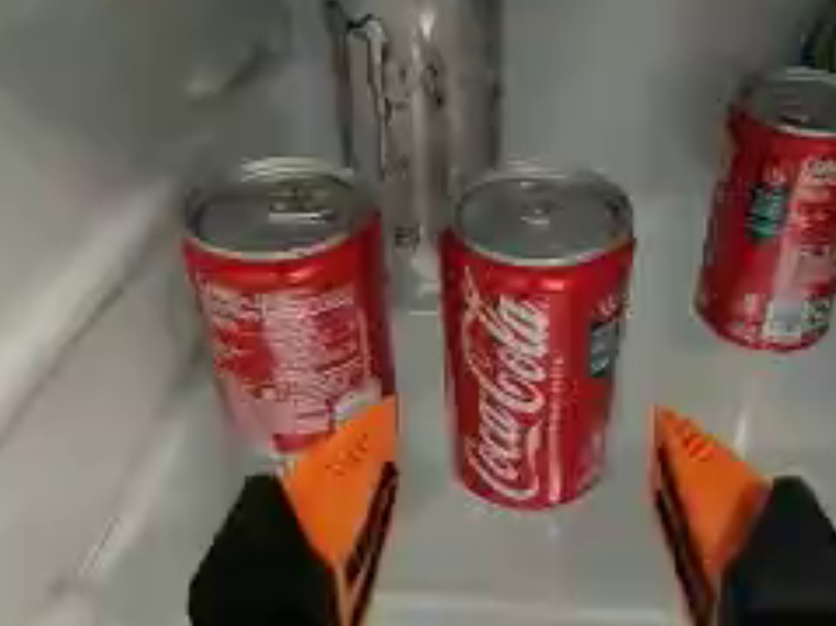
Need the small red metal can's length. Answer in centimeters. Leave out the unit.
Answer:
10.9
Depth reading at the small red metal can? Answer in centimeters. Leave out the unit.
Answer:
23.6
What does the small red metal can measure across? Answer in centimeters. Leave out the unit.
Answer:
5.1
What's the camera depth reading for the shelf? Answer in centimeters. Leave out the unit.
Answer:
26.8
